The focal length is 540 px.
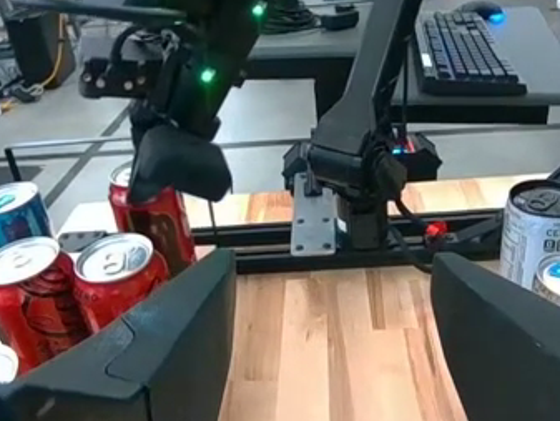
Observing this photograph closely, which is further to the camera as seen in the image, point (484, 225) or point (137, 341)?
point (484, 225)

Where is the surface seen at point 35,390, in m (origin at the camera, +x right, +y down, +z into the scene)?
(-0.017, 0.012, 0.038)

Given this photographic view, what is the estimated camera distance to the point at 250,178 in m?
2.584

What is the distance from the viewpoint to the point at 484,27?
3.479 feet

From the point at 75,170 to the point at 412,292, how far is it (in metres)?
2.632

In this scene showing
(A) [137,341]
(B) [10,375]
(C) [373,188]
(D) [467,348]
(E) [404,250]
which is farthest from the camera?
(E) [404,250]

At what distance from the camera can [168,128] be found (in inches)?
14.50

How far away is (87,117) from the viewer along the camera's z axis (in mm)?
3544

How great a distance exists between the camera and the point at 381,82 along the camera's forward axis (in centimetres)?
52.4

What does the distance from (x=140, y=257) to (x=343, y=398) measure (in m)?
0.213

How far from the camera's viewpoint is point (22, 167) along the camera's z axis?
2.983 m

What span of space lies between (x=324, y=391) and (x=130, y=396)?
0.437 m

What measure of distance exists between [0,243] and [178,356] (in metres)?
0.424

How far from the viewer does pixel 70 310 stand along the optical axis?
388 mm

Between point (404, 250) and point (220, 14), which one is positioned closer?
point (220, 14)

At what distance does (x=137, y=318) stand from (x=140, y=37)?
0.335 metres

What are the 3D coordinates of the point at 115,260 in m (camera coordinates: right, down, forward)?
(-0.113, 0.034, 0.374)

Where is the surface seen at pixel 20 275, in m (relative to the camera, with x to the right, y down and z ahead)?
(-0.176, 0.044, 0.369)

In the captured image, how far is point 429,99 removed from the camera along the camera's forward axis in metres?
0.840

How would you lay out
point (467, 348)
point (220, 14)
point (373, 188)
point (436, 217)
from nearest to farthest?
point (467, 348) < point (220, 14) < point (373, 188) < point (436, 217)

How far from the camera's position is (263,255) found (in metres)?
0.613

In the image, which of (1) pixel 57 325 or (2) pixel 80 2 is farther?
(1) pixel 57 325

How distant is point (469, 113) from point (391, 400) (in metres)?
0.543
